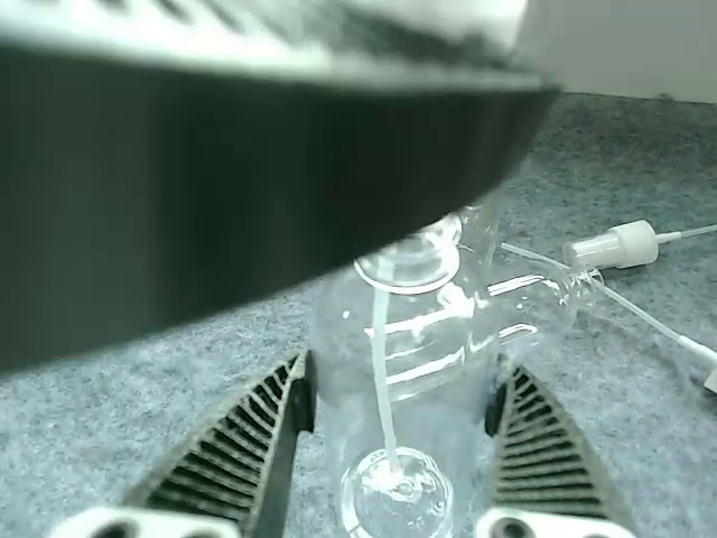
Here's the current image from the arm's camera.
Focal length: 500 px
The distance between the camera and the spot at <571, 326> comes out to 250 mm.
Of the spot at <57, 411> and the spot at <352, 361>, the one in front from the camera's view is the spot at <352, 361>.
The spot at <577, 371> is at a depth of 231 mm.
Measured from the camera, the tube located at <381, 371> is 109 mm away.
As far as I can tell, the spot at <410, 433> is 116 mm from the camera.
